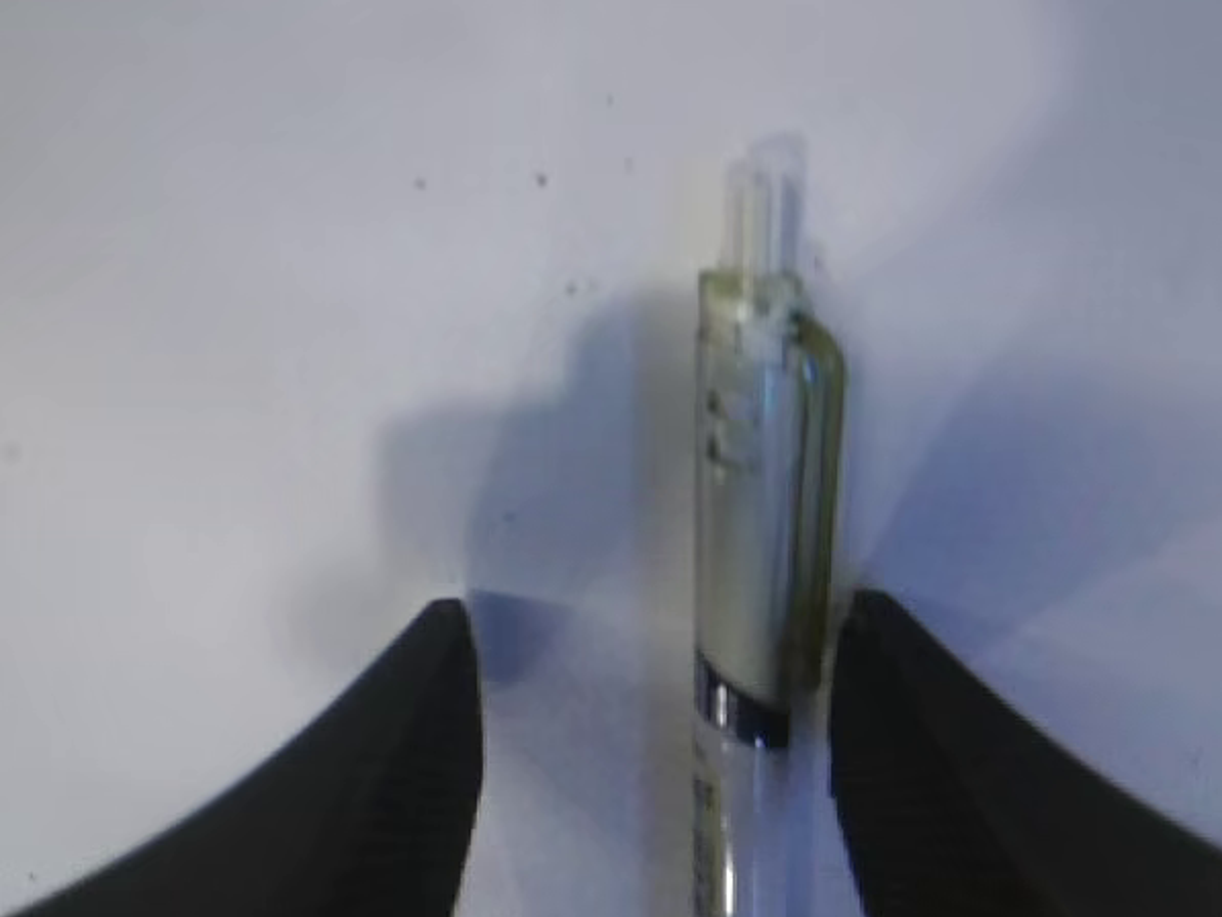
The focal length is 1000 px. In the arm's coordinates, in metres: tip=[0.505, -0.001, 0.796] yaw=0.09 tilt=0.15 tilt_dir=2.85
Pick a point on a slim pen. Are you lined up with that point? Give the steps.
Slim pen: at (762, 578)
Where the gripper would land: (651, 619)
Error right in the image: about 0.013 m
Error up in the image: about 0.011 m
Image right, in the arm's axes = (cos(yaw), sin(yaw)) = (cos(0.09), sin(0.09)) = (0.996, 0.090)
Image up, in the arm's axes = (-sin(yaw), cos(yaw)) = (-0.090, 0.996)
Move = error right * image right + error up * image up = 0.013 * (0.996, 0.090) + 0.011 * (-0.090, 0.996) = (0.012, 0.012) m
Target = tip + move = (0.505, -0.001) + (0.012, 0.012) = (0.517, 0.011) m
Length of the move = sqrt(0.012^2 + 0.012^2) = 0.017 m
Lined up (within 0.02 m)? 0.017 < 0.02, so yes
